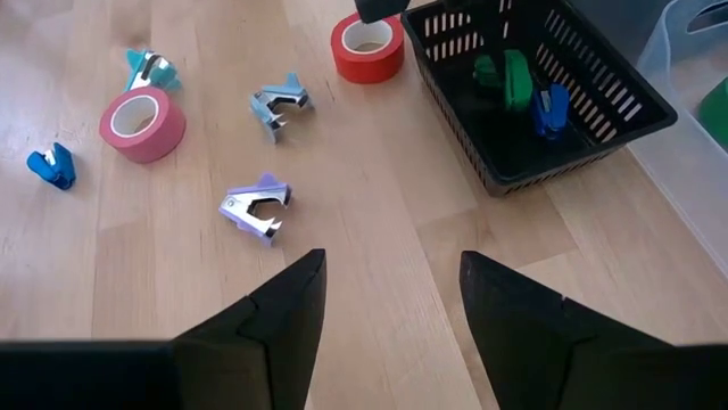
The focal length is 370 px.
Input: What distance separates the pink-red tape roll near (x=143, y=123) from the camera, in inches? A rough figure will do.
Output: 12 inches
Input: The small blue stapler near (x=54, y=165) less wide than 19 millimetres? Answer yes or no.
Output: no
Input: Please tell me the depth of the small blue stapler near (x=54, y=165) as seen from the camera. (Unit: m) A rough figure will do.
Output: 0.30 metres
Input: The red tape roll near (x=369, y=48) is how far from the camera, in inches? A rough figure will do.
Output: 13 inches
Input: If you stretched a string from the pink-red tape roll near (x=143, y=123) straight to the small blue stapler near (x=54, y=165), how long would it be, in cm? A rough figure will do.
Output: 8 centimetres
